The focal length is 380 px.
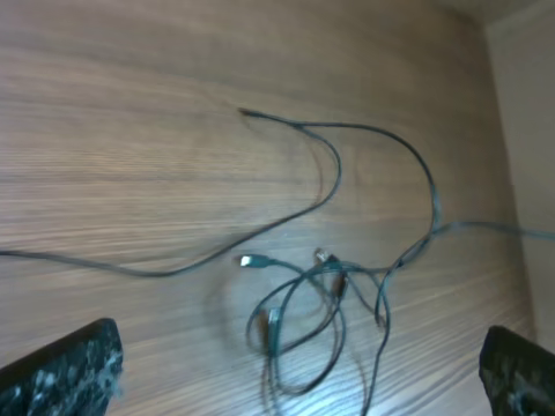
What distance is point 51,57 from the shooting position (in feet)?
1.030

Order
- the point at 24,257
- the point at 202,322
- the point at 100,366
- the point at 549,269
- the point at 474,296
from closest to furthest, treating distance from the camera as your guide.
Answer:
the point at 100,366 < the point at 24,257 < the point at 202,322 < the point at 474,296 < the point at 549,269

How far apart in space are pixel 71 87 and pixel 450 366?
0.592 meters

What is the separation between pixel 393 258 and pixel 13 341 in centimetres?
41.8

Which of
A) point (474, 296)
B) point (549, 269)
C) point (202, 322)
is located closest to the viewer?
point (202, 322)

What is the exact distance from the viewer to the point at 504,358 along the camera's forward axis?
8.2cm

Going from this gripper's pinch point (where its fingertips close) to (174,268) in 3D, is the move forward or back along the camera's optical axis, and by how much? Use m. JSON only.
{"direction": "forward", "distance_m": 0.246}

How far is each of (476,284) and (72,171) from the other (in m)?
0.617

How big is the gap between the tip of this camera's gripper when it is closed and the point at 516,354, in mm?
49

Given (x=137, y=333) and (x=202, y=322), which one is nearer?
(x=137, y=333)

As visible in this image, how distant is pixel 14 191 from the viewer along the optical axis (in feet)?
0.939

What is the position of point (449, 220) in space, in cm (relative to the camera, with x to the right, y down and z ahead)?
(28.6, 2.0, 60.2)

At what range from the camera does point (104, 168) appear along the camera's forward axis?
32.2cm

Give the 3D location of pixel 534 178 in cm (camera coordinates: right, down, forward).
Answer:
(52.5, -6.0, 72.2)

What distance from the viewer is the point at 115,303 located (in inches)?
12.22

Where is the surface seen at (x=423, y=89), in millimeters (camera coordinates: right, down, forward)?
(250, -202, 621)

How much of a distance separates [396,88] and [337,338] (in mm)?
387

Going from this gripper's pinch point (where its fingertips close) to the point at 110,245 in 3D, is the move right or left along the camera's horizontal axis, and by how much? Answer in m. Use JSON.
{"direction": "left", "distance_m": 0.142}

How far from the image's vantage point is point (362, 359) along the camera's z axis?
44.8 cm

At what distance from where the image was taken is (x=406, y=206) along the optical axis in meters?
0.544

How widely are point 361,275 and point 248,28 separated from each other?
32.5 centimetres

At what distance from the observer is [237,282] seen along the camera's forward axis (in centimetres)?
37.2

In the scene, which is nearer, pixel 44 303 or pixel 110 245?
pixel 44 303

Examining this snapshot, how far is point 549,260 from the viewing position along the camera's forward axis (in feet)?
2.309

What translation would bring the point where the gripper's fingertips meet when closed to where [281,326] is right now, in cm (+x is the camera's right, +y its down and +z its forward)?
(-0.2, 9.0, 29.7)

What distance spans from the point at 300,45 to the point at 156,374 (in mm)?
399

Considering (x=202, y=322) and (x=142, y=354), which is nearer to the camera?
(x=142, y=354)
